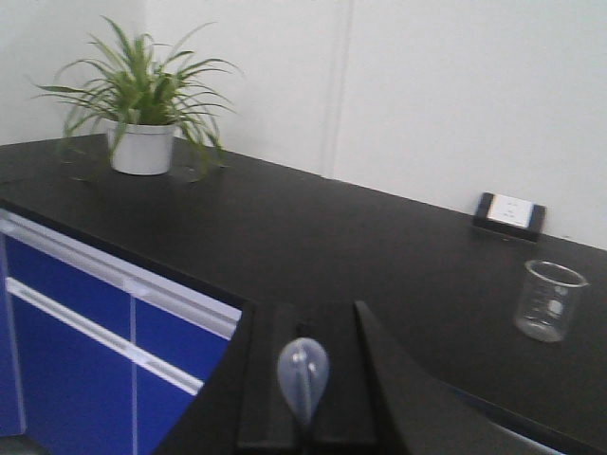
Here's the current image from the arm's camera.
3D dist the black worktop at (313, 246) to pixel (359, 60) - 60.2 cm
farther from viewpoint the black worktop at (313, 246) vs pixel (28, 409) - pixel (28, 409)
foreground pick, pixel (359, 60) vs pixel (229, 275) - pixel (229, 275)
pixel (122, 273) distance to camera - 81.9 cm
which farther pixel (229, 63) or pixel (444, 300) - pixel (229, 63)
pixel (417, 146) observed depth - 122.1 cm
